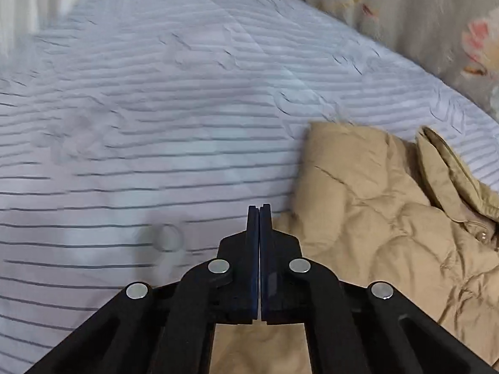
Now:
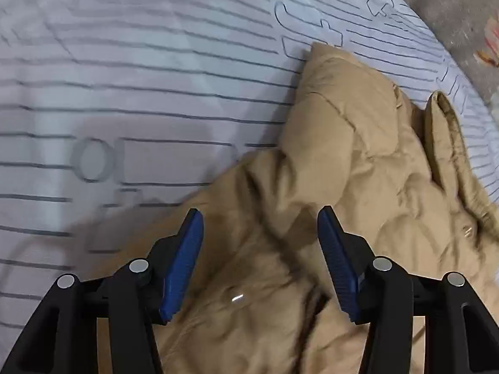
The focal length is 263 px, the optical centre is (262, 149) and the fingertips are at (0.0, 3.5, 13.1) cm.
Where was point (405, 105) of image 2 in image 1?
[397, 149]
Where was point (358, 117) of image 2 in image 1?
[347, 175]
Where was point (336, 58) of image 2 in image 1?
[327, 132]
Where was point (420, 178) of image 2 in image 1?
[411, 206]
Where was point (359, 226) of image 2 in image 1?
[356, 253]
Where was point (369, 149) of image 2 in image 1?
[359, 196]
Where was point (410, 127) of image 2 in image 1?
[401, 166]
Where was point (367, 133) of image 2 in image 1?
[356, 185]
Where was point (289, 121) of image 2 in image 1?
[298, 190]
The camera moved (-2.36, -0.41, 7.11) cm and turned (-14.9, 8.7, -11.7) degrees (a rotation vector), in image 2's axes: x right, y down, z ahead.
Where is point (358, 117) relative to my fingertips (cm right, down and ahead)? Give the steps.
In image 1: (347, 175)
Lens distortion: small
With the camera's turn undone = (347, 175) rotated by (14.9, -8.7, 11.7) degrees = (305, 119)
Parallax in x = 305 - 358 = -53 px
Pixels from centre = 305 - 262 = 43 px
Depth = (focal length × move right - pixels from centre × move ahead) / parallax = (263 × (-2.36) - 43 × 7.11) / (-53) = (-620.68 - 305.73) / (-53) = -926.41 / (-53) = 17.5 cm
Right of the camera ≈ 6.8 cm
Down from the camera ≈ -2.2 cm
From the fingertips = (right, down, depth) - fingertips = (6.8, -2.2, 17.5) - (0.0, 3.5, 13.1) = (6.8, -5.7, 4.4) cm
Would closing now pinch that exact spot? no
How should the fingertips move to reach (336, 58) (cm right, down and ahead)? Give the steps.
In image 1: (327, 132)
Lens distortion: too large to triangulate
Estimated depth ≈ 20.6 cm
Right of the camera ≈ 6.3 cm
Down from the camera ≈ -7.7 cm
From the fingertips = (right, down, depth) - fingertips = (6.3, -7.7, 20.6) - (0.0, 3.5, 13.1) = (6.3, -11.2, 7.5) cm
Would closing now pinch that exact spot? no
